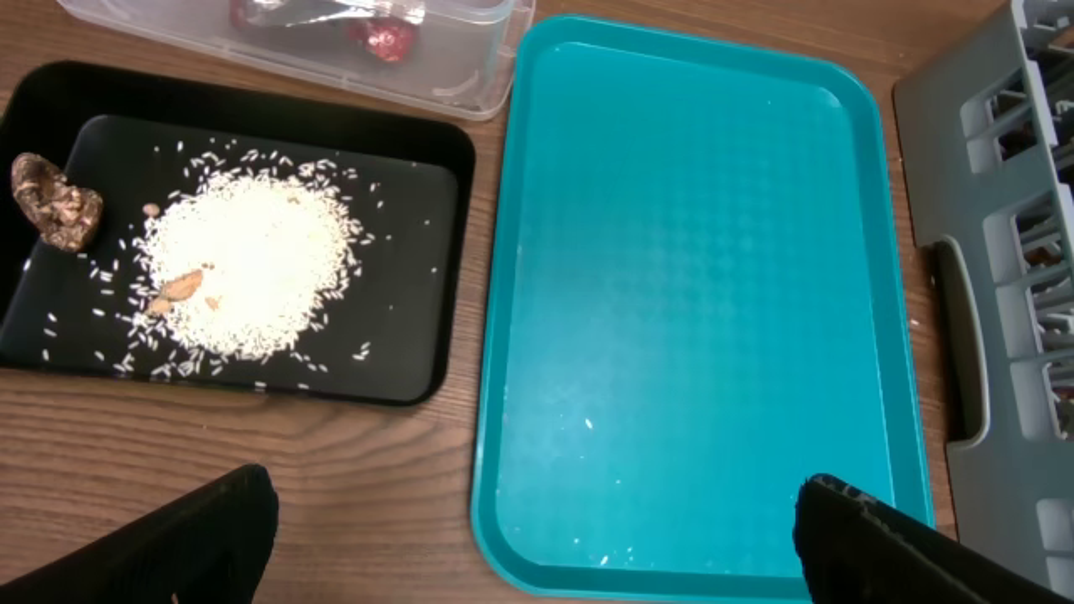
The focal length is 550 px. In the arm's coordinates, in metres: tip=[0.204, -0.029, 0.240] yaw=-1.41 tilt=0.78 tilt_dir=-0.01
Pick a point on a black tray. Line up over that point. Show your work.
Black tray: pixel (393, 312)
Spot straight below the gripper: (462, 482)
Gap right in the picture ≈ -0.050 m
Gap up in the picture ≈ 0.103 m
Picture right, in the arm's axes = (cos(yaw), sin(yaw)) = (cos(-1.41), sin(-1.41)) = (0.160, -0.987)
Picture up, in the arm's axes = (-sin(yaw), cos(yaw)) = (0.987, 0.160)
Move = gap right × picture right + gap up × picture up = -0.050 × (0.160, -0.987) + 0.103 × (0.987, 0.160) = (0.094, 0.066) m
New position = tip + move = (0.204, -0.029) + (0.094, 0.066) = (0.298, 0.037) m
Length of the move = √(0.094² + 0.066²) = 0.115 m
Lined up already (within 0.02 m)? 0.115 ≥ 0.02, so no
